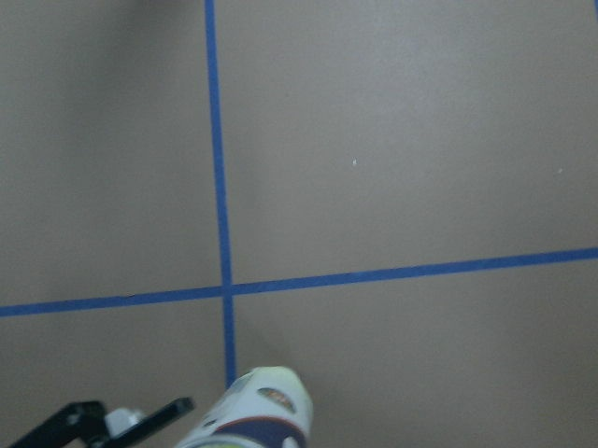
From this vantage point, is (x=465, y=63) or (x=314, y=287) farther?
(x=465, y=63)

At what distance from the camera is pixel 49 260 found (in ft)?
1.375

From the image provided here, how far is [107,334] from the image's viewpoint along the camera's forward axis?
1.331 feet

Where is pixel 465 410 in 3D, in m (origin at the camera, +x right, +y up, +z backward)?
(0.148, -0.167, -0.382)

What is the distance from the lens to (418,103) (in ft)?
1.396

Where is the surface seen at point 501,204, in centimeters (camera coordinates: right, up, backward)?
(19.1, 1.7, -40.7)

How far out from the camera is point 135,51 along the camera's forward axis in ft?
1.468

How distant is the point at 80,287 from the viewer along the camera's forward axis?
1.358 ft

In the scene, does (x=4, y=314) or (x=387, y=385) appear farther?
(x=4, y=314)

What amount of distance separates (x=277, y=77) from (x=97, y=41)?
0.195 m

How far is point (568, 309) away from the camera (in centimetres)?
39.0

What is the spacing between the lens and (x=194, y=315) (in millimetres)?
405

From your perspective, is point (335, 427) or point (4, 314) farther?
point (4, 314)

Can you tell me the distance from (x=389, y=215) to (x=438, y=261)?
63 millimetres

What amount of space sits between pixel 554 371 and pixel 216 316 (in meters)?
0.309

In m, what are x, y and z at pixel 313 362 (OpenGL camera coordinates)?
(0.013, -0.128, -0.394)

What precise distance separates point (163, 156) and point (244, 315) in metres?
0.177

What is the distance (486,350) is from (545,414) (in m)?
0.073

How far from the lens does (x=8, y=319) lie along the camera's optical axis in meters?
0.412

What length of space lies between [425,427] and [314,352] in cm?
11.7

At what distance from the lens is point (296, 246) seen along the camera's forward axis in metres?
0.410
